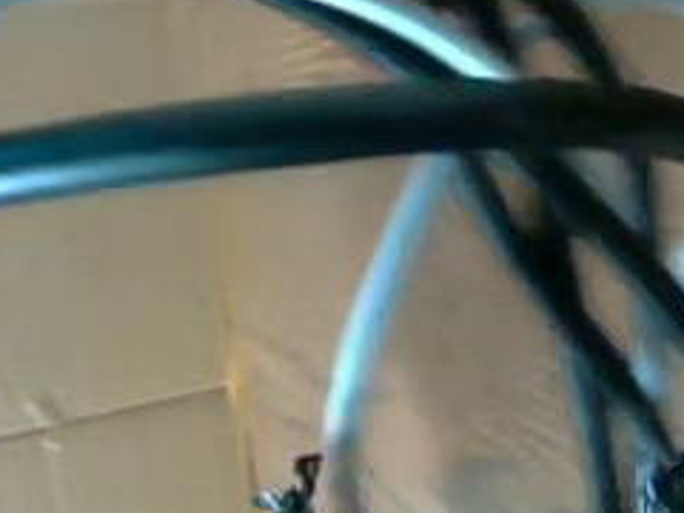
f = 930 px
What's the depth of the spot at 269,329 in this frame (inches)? 30.4 inches
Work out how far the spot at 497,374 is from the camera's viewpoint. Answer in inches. 15.2 inches
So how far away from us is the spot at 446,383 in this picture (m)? 0.441 meters
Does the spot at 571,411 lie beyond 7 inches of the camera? Yes
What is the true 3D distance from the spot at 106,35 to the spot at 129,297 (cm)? 24.4 centimeters
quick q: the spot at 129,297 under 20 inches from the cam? No
